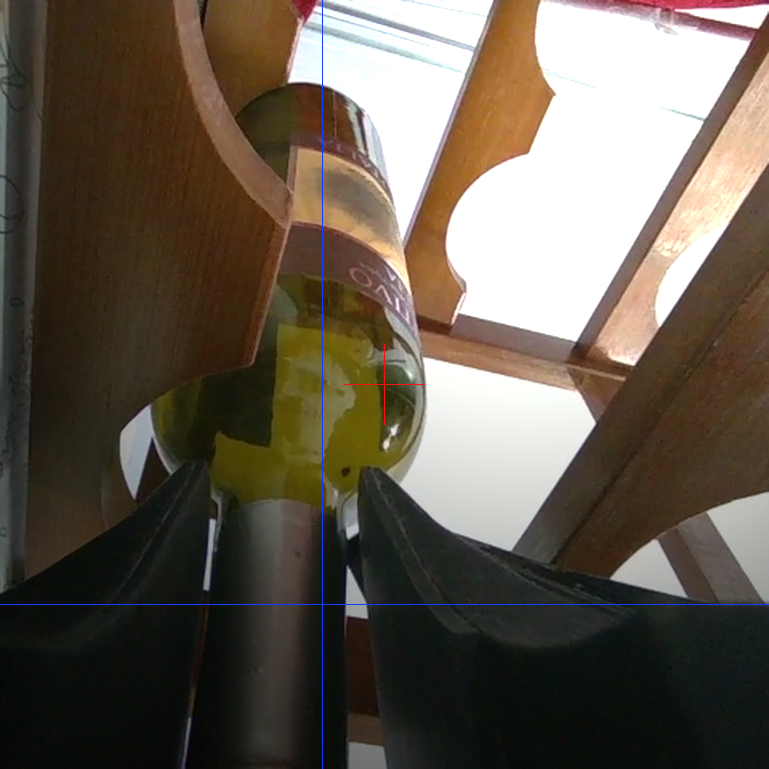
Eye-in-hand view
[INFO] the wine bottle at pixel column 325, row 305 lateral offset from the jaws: right: 0.009 m
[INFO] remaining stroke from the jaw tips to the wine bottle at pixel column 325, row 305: 0.040 m
